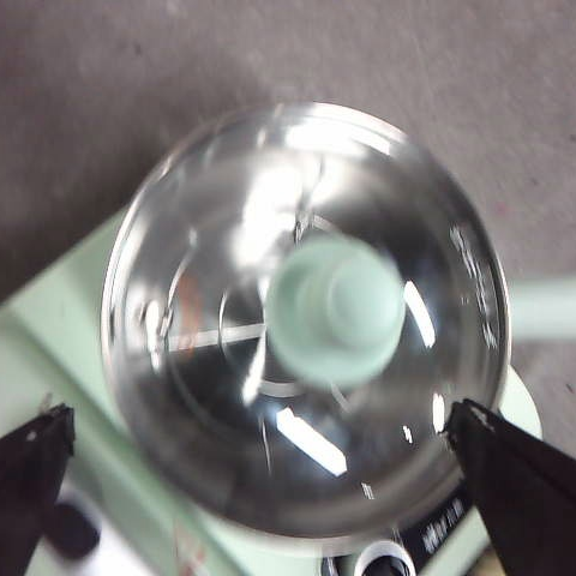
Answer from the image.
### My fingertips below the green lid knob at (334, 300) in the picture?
Yes.

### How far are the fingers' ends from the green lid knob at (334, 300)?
5.0 cm.

